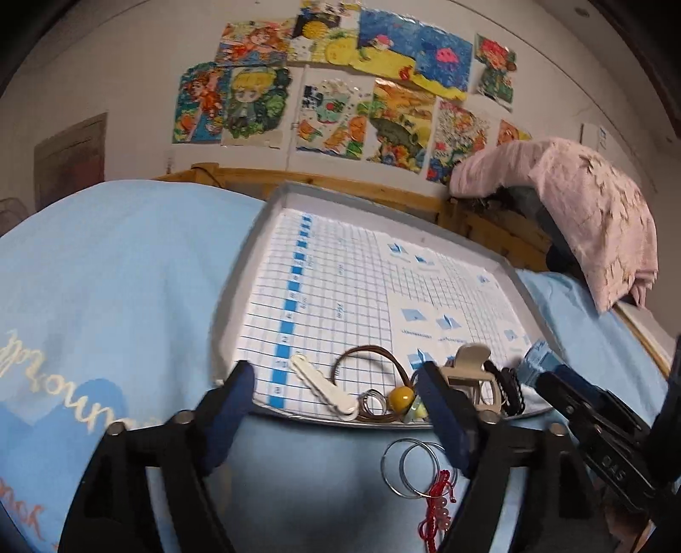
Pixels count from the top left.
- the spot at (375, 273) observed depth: 25.6 cm
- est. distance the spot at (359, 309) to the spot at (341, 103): 95.1 cm
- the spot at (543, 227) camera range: 49.4 cm
